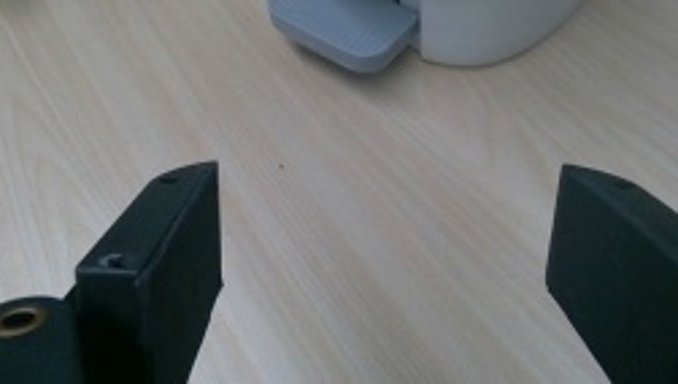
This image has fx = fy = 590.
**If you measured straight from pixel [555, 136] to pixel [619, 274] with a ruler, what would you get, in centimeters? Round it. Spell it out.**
Nineteen centimetres.

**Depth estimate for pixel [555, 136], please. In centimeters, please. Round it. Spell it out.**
Twenty-six centimetres.

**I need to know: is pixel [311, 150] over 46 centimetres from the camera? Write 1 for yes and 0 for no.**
0

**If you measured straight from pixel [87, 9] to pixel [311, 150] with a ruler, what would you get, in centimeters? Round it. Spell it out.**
Sixteen centimetres.

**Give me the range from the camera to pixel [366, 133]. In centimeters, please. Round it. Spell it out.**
Twenty-seven centimetres.

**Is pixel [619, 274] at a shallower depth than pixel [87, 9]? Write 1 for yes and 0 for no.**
1

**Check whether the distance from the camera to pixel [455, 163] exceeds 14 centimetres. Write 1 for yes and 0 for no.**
1

